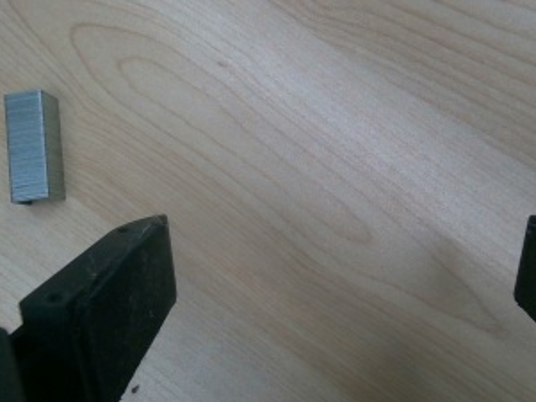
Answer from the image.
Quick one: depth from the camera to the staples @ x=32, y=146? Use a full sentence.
The z-distance from the camera to the staples @ x=32, y=146 is 123 millimetres.

